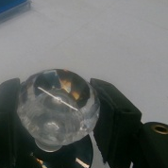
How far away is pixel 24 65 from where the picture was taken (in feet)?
0.646

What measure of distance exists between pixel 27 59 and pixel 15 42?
33 millimetres

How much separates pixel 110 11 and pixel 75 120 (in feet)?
0.833

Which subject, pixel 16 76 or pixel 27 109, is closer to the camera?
pixel 27 109

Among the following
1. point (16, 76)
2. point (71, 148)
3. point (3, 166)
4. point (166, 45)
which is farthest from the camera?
point (166, 45)

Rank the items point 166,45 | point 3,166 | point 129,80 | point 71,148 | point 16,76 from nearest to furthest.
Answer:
point 3,166 < point 71,148 < point 16,76 < point 129,80 < point 166,45

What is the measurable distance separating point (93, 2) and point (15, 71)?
0.594 ft

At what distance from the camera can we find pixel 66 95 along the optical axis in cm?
8.1

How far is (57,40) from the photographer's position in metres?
0.235

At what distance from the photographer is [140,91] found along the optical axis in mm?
205

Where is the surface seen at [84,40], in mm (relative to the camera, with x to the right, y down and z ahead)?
(-1, -51, 244)

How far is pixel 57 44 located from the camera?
23.0cm

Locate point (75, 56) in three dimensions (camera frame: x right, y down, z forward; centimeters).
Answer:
(-1.0, -2.9, 22.2)

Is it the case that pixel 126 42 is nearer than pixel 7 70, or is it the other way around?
pixel 7 70

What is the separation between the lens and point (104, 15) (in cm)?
29.2

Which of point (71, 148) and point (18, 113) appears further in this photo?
point (71, 148)

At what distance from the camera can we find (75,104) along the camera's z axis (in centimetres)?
8.0

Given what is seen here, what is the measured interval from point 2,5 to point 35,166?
8.44 inches

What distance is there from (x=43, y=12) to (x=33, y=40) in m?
0.064

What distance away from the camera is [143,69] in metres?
0.229

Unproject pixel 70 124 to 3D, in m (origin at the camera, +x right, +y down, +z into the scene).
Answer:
(-0.005, 0.015, 0.077)

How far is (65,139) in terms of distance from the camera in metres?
0.076
